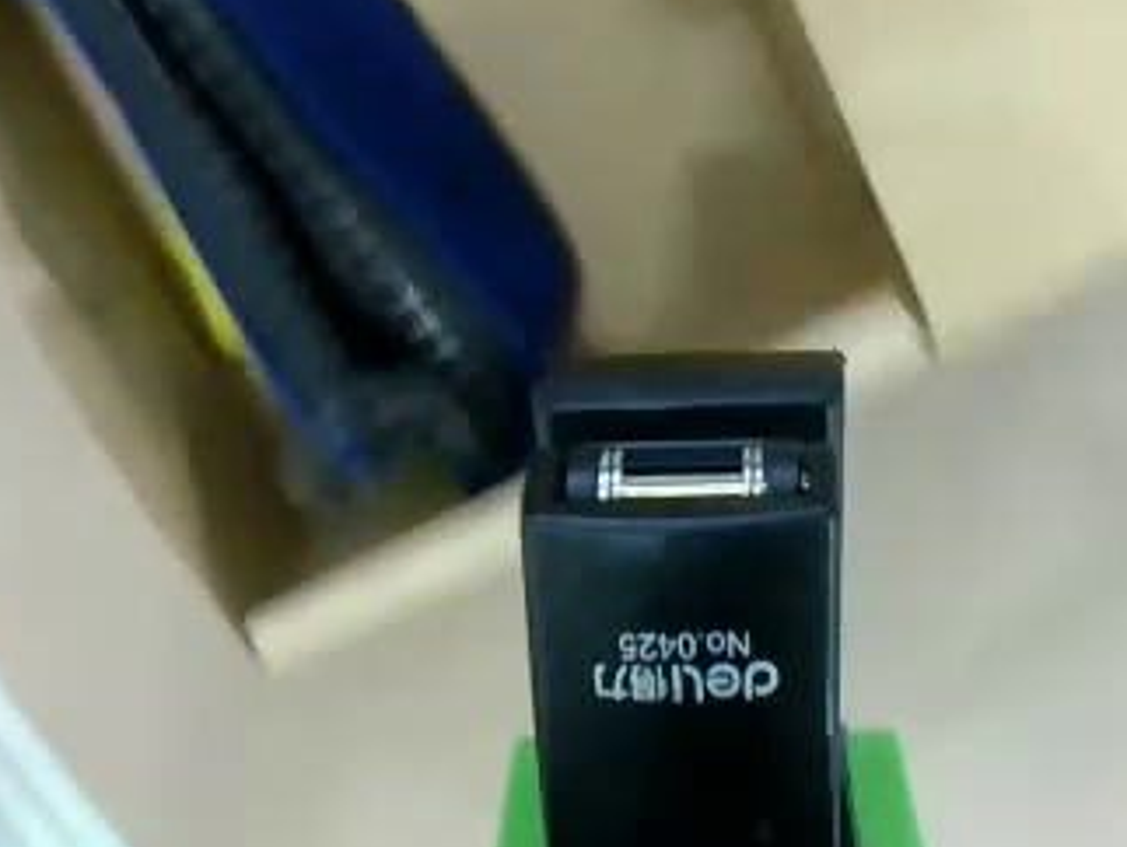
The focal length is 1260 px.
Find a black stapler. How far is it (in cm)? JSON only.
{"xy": [684, 603], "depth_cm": 10.3}
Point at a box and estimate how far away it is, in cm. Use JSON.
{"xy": [628, 12], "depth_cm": 32.4}
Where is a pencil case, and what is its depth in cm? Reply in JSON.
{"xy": [236, 113], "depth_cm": 22.7}
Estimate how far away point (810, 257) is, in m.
0.352
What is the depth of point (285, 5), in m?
0.257
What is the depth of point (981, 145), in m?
0.262
